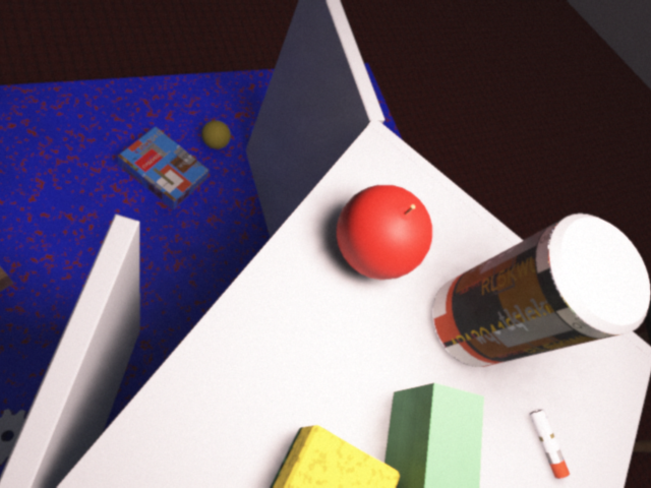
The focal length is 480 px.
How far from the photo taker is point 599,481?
1.109 ft

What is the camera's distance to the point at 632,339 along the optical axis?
39.8cm

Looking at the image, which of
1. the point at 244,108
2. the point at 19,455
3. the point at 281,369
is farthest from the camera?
the point at 244,108

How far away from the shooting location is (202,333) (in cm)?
28.6

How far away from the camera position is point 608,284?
24.1cm

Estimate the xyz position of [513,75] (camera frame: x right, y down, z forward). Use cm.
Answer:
(90.8, -81.5, 230.8)

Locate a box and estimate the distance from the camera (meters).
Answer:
(163,168), 0.637 meters

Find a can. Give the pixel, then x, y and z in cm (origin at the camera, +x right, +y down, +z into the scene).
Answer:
[544, 295], at (11.2, 2.6, 24.2)

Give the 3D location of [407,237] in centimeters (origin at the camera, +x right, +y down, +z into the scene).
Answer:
(5.0, -0.4, 29.1)

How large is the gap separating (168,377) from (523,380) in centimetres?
24.5

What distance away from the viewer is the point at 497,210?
1950 mm

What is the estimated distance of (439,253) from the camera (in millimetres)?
364

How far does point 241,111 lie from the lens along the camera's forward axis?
74.2cm

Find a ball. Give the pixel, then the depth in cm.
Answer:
(216, 134), 67.0 cm

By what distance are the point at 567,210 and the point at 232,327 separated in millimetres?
2124

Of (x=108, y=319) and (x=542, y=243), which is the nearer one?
(x=542, y=243)

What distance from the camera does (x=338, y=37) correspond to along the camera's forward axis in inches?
16.36

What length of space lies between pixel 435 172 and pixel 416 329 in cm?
13.5

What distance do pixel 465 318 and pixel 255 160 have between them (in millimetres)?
451

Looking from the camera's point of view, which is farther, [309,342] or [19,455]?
[309,342]
